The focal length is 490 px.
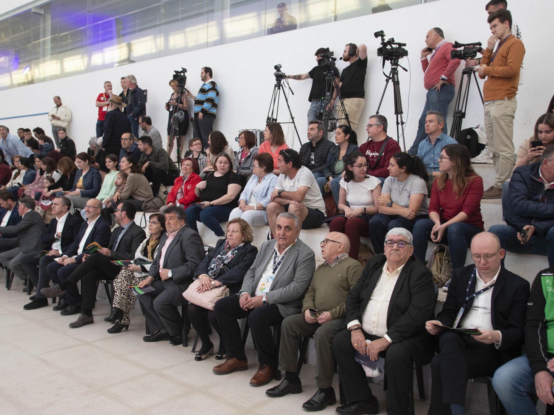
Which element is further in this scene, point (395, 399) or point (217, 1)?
point (217, 1)

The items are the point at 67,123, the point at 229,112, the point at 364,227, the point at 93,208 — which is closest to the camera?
the point at 364,227

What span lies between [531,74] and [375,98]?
1.81 m

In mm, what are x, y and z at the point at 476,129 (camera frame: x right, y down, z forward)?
(2042, -804, 5018)

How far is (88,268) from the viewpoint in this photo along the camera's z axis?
14.9 feet

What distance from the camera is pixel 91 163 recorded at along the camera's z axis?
7.16 meters

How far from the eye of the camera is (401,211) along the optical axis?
376 centimetres

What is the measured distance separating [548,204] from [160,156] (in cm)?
493

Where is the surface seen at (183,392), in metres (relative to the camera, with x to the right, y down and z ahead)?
(-0.59, 1.16, 3.04)

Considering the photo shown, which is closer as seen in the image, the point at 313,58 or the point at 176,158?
the point at 313,58

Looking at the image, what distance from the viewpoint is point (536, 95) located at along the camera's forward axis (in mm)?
5032

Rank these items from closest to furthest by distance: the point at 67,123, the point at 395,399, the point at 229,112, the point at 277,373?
the point at 395,399 → the point at 277,373 → the point at 229,112 → the point at 67,123

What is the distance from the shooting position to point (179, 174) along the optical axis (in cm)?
737

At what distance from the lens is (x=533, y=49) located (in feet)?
16.5

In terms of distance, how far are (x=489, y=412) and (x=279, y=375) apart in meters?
1.31

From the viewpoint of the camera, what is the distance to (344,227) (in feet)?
13.1

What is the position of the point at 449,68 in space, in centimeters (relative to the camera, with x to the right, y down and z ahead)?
(186, -150, 528)

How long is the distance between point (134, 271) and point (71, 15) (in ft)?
31.1

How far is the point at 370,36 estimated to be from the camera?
6298mm

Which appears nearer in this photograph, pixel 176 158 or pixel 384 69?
pixel 384 69

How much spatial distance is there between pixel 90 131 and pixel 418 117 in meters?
7.45

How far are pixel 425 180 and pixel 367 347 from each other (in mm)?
1826

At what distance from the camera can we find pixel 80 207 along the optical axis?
662 cm
